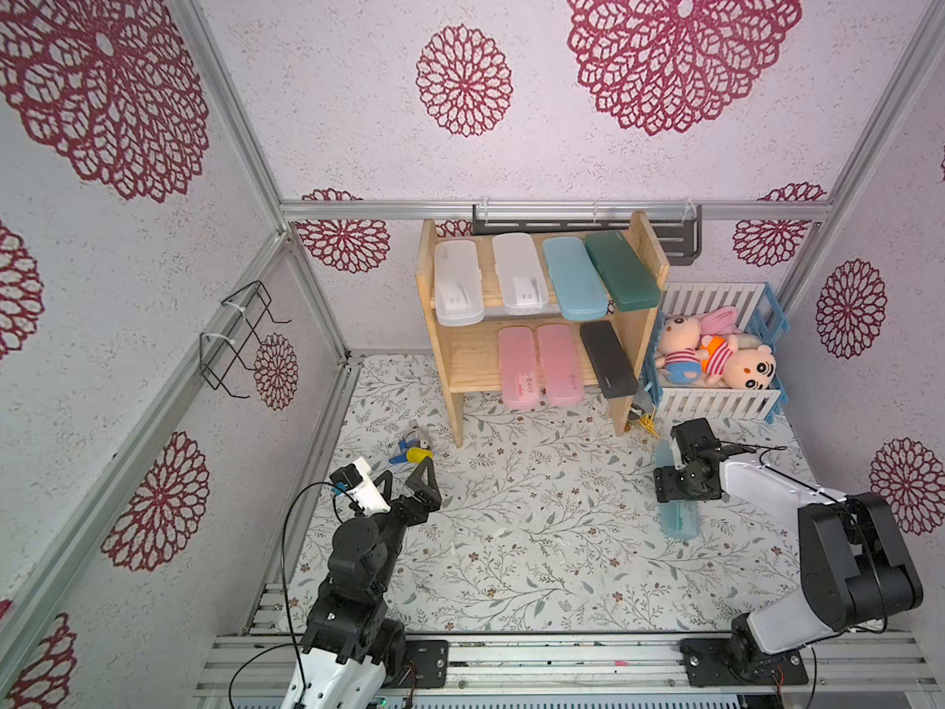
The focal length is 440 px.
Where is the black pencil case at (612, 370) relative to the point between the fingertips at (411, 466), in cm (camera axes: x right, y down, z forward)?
37.1, -17.2, 13.6
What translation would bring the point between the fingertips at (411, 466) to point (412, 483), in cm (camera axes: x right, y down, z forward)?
2.8, 0.8, -9.7
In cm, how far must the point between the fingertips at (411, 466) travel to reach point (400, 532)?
12.8
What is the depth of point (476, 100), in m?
0.809
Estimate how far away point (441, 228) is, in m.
1.005
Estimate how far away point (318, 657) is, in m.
0.528
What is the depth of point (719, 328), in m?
1.146
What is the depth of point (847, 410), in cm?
94.8
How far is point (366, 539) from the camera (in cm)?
55.6
